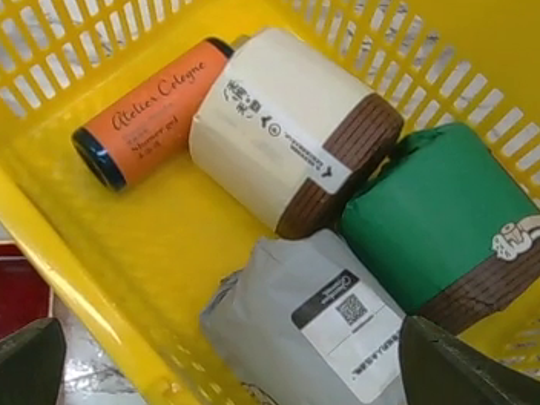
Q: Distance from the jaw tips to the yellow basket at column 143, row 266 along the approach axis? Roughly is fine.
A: 21 cm
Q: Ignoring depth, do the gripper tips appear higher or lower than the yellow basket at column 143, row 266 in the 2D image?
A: Lower
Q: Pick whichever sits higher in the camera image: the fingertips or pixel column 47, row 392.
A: The fingertips
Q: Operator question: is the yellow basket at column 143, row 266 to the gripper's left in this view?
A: Yes
